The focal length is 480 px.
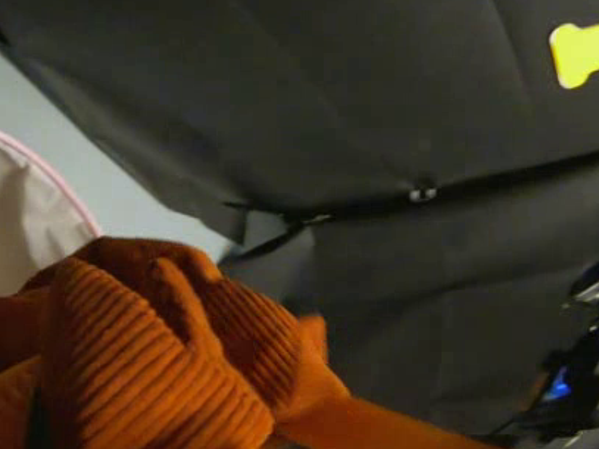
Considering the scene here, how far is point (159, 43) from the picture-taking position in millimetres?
734

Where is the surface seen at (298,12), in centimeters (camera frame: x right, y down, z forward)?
(2.1, -35.3, 65.5)

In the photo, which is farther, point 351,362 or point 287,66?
point 351,362

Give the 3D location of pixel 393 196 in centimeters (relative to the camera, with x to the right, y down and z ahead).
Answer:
(22.0, -6.3, 107.5)

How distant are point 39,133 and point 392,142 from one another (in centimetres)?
76.4

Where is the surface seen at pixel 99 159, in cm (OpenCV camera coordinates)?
(-48.1, -17.6, 105.1)

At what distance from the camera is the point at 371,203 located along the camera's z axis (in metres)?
1.116

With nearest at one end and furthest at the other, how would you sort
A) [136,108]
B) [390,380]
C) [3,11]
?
[3,11]
[136,108]
[390,380]

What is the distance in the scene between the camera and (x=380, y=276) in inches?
40.85

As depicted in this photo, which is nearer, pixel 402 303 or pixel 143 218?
pixel 402 303

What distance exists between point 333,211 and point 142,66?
610 mm

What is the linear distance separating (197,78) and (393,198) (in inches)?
21.19

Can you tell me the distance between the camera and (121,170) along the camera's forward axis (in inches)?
43.29

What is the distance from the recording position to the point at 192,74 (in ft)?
2.621

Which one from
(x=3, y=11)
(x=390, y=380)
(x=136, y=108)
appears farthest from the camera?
(x=390, y=380)

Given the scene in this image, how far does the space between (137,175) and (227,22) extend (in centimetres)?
58.0

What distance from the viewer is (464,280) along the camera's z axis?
0.952m

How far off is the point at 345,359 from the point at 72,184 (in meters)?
0.814

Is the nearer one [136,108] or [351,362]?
[136,108]

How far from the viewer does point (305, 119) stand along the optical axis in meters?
0.884

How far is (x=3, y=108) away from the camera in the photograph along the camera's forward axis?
82.8 cm

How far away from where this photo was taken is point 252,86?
2.671 feet

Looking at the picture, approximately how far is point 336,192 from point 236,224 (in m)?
0.345
